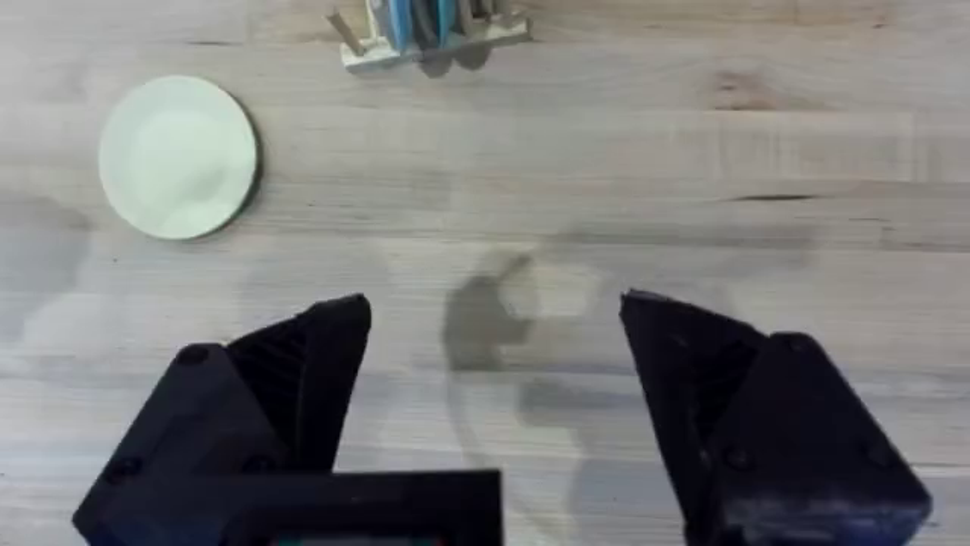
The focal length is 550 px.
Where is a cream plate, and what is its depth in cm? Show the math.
Location: (176, 160)
Edge pixels: (178, 76), (178, 238)
Size in pixels = 238 − 76 = 162 px
True size ≈ 11.7 cm
Distance from the camera = focal length × true size / size in pixels = 550 × 11.7 / 162 = 39.7 cm
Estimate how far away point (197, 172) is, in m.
0.393
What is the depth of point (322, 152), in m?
0.390
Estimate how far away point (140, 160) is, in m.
0.397
